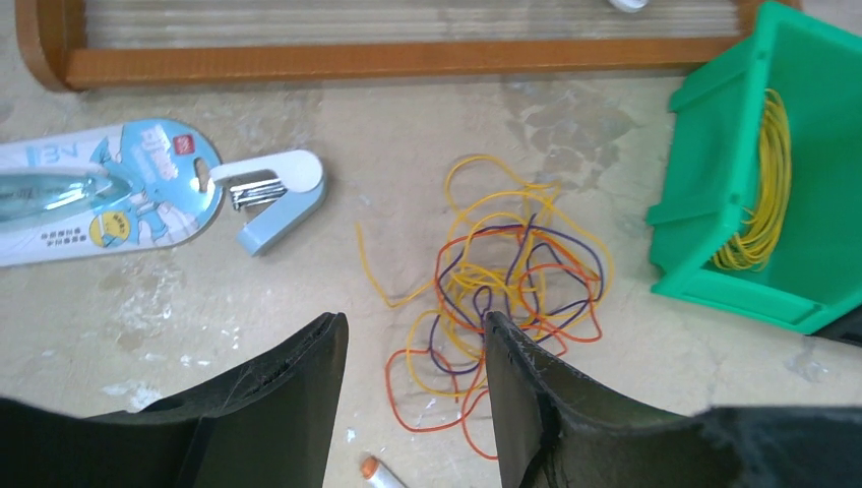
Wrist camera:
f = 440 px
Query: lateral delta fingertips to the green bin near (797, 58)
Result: right by 9.5in
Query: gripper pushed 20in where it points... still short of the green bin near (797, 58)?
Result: no
